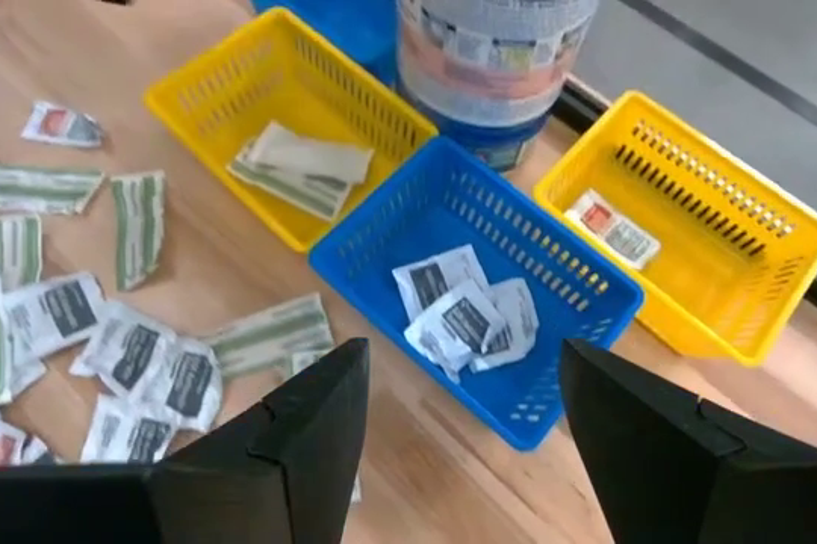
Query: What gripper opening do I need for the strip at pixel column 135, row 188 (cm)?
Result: ~3.1 cm
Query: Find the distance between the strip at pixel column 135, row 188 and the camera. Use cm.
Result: ~33.4 cm
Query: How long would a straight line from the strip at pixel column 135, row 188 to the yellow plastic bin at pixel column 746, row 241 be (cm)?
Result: ~41.9 cm
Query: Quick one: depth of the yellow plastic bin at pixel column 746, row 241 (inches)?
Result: ~13.0 in
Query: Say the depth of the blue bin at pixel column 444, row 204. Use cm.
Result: ~33.4 cm
